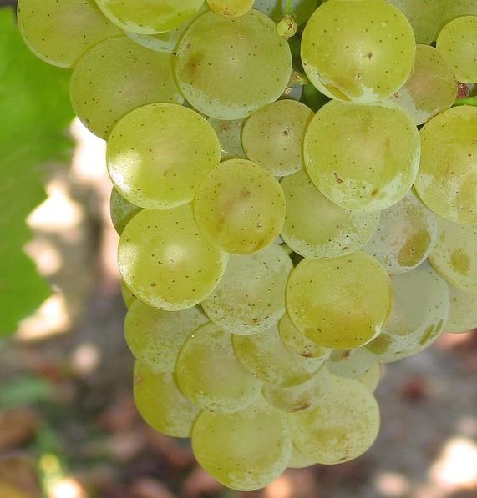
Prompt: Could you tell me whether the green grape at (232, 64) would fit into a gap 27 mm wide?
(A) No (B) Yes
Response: (B) Yes

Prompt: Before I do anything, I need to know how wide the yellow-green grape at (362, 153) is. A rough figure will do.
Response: 15 mm

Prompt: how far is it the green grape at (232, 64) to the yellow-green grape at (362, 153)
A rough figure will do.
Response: 20 mm

